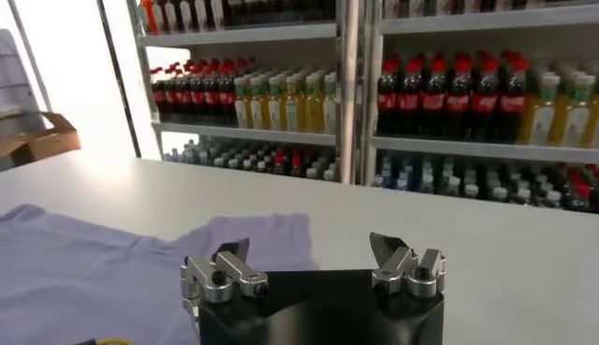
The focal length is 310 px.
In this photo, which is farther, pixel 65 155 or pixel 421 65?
pixel 421 65

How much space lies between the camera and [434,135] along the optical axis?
100.9 cm

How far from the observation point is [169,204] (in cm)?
54.5

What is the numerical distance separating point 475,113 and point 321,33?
0.541m

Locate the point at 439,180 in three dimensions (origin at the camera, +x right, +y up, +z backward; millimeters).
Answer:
(482, -15, -1093)

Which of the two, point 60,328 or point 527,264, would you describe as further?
point 527,264

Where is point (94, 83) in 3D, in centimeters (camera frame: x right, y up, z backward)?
(-159.7, 70.5, -235.4)

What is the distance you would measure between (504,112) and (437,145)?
0.663 feet

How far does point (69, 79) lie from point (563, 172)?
10.398ft

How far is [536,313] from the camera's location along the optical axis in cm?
30.4

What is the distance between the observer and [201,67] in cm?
132.1

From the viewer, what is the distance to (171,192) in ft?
1.925

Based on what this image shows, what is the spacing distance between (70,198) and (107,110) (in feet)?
7.166

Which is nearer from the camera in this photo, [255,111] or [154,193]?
[154,193]

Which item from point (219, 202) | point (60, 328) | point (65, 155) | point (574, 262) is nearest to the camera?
point (60, 328)

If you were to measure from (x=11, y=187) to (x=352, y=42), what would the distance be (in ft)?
2.925

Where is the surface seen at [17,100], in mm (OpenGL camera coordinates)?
(-2488, 657, -2686)

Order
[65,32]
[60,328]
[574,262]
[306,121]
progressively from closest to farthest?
1. [60,328]
2. [574,262]
3. [306,121]
4. [65,32]

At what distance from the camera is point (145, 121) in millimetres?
2307

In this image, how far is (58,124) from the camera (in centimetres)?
260.9

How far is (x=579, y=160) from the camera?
0.856 metres

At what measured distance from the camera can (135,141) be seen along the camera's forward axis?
139.3 centimetres

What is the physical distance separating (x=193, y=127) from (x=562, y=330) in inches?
51.59
